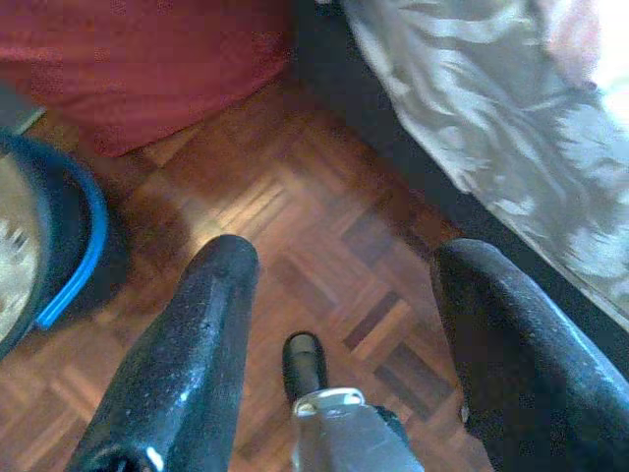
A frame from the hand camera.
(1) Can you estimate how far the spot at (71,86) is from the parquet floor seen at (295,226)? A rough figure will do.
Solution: It's about 37 cm.
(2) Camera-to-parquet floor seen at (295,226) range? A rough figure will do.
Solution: Its depth is about 68 cm.
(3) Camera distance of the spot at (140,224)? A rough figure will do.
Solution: It's about 67 cm away.
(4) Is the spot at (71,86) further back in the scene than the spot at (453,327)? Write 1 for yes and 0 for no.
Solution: 1
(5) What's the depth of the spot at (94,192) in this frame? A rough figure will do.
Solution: It's 45 cm away.
